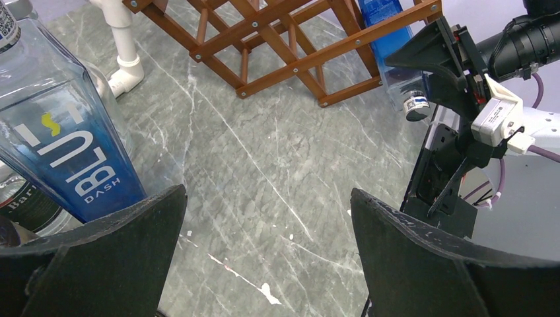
How much further along its pointing direction must the tool tip go to reach the level of the bottle at (403, 80), in inches? 10.4 in in the pointing direction.
How far sideways must you move the gripper to be aligned with the bottle at (403, 80), in inches? I'd say 7.1 in to the right.
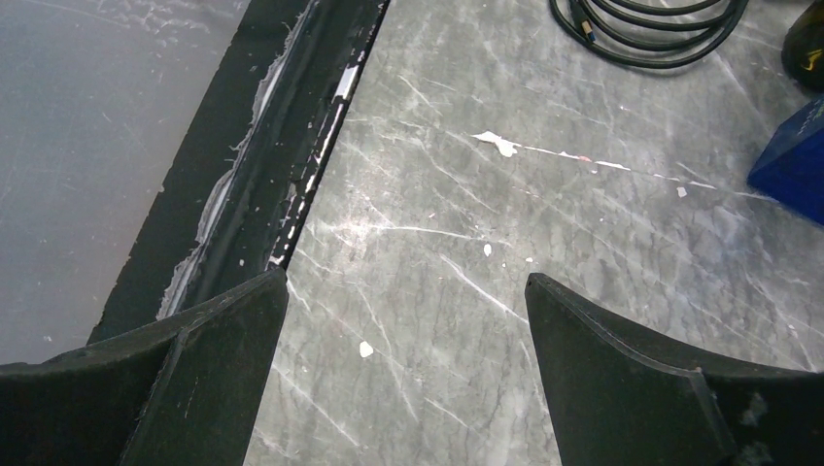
How much further along its pointing direction must the tool tip go to reach the level of the bottle at (802, 52), in inches? 8.2 in in the pointing direction.
How far sideways must you move the gripper to be aligned with the bottle at (802, 52), in inches? I'd say 10.9 in to the right.
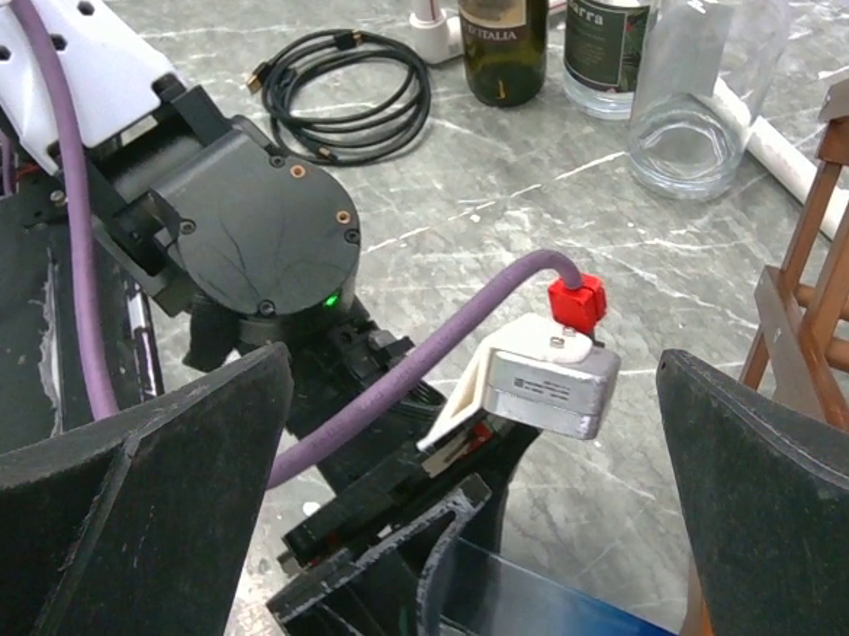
How much further along its pointing direction must the tool tip go to reach the level of the wine bottle at (520, 12), in inches? 15.5 in in the pointing direction.
How far sideways must you move the gripper to be aligned with the wine bottle at (520, 12), in inches? I'd say 0.9 in to the right.
